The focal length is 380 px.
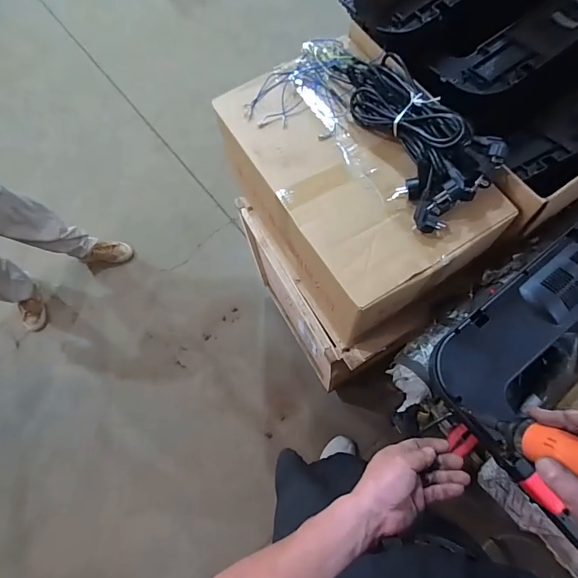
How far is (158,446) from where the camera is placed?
1561mm

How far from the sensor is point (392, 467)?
1.535 ft

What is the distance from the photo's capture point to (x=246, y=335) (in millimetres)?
1624

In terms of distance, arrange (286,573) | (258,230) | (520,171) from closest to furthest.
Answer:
1. (286,573)
2. (520,171)
3. (258,230)

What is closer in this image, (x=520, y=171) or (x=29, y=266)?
(x=520, y=171)

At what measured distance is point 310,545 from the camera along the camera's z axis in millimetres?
433

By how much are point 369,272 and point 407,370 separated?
0.634ft

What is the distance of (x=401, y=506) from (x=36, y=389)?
165.2 cm

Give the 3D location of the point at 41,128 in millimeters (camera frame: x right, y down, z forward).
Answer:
(-1294, -840, 2057)

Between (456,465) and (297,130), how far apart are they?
2.133 ft

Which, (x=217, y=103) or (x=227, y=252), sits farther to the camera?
(x=227, y=252)

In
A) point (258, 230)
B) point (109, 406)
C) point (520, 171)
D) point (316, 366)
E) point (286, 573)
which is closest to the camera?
point (286, 573)

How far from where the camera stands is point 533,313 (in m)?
0.615

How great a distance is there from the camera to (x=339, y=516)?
0.448 meters

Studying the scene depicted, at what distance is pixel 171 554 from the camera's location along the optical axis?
1.448 metres

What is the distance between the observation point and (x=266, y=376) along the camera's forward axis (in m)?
1.461

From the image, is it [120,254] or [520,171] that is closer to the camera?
[520,171]

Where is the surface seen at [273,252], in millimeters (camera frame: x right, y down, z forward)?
(-40, -93, 994)

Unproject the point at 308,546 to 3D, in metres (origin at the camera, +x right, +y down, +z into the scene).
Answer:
(0.024, 0.298, 0.431)

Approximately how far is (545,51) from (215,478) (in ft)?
5.478

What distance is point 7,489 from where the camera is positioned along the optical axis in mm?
1463

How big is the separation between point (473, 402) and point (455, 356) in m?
0.074

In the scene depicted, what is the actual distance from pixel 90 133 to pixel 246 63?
87.8 cm
